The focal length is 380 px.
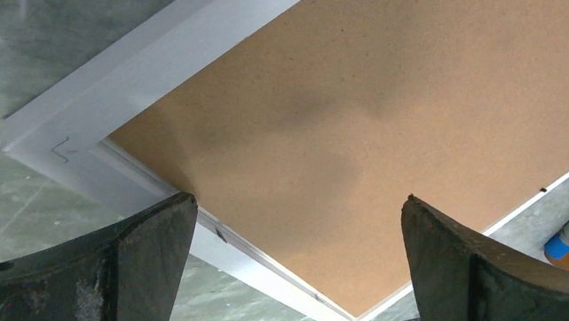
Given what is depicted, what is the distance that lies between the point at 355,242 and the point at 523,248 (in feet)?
1.332

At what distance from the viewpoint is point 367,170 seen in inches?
8.01

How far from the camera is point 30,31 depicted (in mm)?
107

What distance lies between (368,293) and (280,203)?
0.592ft

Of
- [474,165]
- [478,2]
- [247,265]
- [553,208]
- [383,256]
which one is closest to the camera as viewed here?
[478,2]

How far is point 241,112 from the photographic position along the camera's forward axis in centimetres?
14.4

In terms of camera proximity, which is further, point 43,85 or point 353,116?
point 353,116

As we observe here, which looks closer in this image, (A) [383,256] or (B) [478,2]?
(B) [478,2]

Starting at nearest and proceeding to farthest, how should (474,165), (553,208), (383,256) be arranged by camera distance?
(474,165) < (383,256) < (553,208)

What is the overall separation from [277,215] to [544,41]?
16.7 centimetres

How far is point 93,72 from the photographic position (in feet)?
0.377

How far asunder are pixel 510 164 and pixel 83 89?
0.906ft

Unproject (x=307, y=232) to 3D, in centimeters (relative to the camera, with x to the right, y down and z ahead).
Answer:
(1.3, 4.2, 22.2)

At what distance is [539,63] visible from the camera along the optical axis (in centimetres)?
20.0

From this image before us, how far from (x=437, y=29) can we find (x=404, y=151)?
7.1 cm

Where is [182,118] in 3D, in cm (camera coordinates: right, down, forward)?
(-3.5, -1.5, 13.5)

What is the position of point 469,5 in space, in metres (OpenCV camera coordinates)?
(0.077, -0.064, 0.152)

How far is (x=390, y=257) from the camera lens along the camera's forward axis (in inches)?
11.55

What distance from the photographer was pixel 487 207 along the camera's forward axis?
308mm

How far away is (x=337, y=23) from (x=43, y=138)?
0.101 metres

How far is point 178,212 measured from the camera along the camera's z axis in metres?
0.134

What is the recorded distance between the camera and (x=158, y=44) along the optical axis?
0.112 metres

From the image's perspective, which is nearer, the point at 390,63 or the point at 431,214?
the point at 431,214
